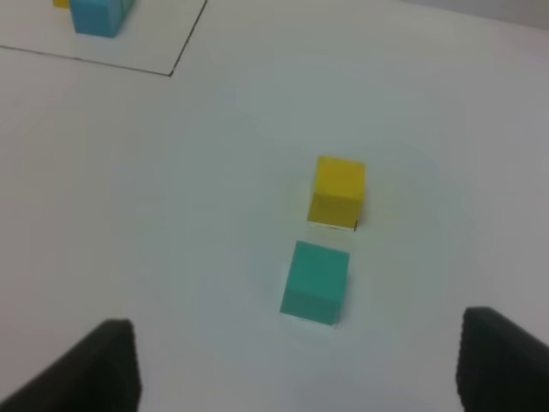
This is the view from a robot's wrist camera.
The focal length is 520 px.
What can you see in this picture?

A yellow block, a teal-green block, a blue block and a bit of something yellow at the top left, on a pale surface with dark lines, plus two dark gripper fingers.

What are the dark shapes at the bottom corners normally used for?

Gripping and holding objects

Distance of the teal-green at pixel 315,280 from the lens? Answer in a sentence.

The z-distance from the camera to the teal-green at pixel 315,280 is 35.7 cm.

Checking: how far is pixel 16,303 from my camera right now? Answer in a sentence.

The distance between the lens and pixel 16,303 is 36.5 cm.

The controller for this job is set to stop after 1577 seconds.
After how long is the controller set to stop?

1577 seconds

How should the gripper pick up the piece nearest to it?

Close the fingers gently on two opposite sides and lift it straight up.

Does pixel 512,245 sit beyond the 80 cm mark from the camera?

No

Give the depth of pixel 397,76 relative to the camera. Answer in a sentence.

Relative to the camera, pixel 397,76 sits at a depth of 57.7 cm.

